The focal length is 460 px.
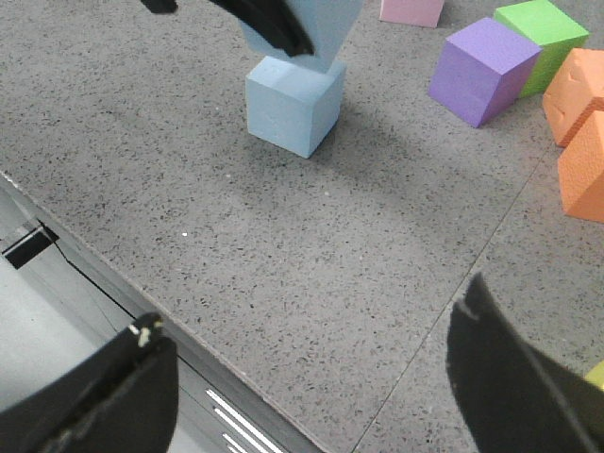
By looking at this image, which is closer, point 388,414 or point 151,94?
point 388,414

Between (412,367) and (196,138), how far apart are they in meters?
0.249

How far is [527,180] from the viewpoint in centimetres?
39.2

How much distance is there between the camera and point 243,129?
1.334 feet

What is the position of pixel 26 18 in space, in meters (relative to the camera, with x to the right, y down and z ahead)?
(-0.279, -0.202, 0.480)

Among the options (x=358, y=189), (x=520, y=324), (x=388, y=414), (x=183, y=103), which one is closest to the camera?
(x=388, y=414)

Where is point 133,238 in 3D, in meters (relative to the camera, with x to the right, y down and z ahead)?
(-0.119, 0.016, 0.336)

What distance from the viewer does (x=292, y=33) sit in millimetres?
279

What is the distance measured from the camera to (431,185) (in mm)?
382

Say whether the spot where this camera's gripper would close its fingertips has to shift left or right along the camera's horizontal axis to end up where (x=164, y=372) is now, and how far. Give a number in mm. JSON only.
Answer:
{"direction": "left", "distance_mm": 34}

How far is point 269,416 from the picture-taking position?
30.0 cm

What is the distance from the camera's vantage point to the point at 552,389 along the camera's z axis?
2.99 inches

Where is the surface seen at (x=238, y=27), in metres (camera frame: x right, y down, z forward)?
(-0.064, -0.198, 0.494)

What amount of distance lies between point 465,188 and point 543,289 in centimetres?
9.7

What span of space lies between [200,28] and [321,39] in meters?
0.249

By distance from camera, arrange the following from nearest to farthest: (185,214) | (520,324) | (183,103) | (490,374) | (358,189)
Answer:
1. (490,374)
2. (520,324)
3. (185,214)
4. (358,189)
5. (183,103)

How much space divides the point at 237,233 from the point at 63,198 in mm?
134

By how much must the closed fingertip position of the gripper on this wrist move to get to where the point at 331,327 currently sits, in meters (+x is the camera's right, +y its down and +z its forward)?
(0.018, 0.042, 0.189)

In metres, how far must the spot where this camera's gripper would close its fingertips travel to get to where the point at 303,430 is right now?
0.178

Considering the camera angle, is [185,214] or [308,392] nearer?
[308,392]

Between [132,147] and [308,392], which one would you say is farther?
[132,147]

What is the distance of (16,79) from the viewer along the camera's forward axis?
16.76 inches

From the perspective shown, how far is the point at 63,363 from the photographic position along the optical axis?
1.103m

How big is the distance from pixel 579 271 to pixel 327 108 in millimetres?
224

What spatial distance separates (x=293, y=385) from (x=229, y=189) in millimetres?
158

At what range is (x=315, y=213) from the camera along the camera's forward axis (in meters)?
0.358

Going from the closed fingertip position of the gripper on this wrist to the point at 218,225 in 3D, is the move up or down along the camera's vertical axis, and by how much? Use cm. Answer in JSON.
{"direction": "up", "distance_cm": 2.5}
